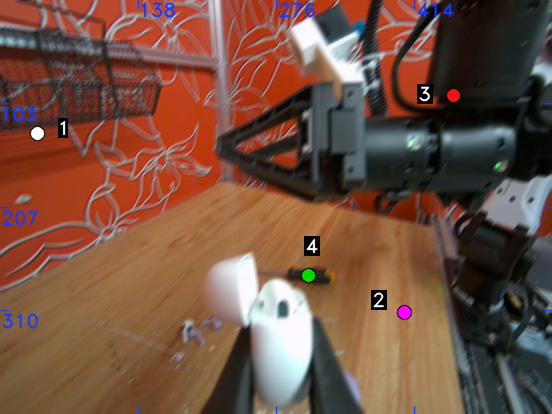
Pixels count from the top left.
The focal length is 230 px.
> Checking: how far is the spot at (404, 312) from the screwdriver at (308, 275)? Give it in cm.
16.7 centimetres
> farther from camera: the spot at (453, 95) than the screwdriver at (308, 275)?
no
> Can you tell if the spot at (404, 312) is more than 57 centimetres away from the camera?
no
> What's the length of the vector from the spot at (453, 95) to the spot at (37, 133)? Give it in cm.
65.4 centimetres
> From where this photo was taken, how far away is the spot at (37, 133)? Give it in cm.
44.8 centimetres
